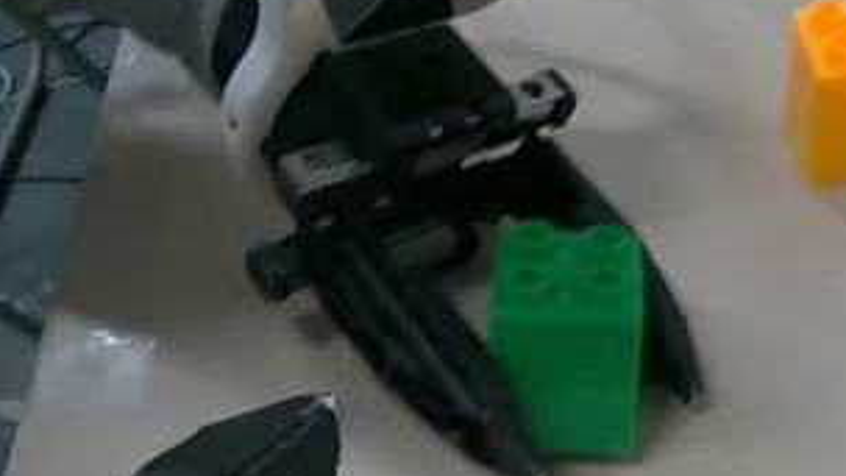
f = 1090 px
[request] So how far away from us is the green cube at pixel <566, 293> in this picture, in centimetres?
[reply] About 21.8cm
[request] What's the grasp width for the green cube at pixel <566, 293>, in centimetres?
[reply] About 3.0cm
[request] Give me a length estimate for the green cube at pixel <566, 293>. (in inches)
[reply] About 1.8in
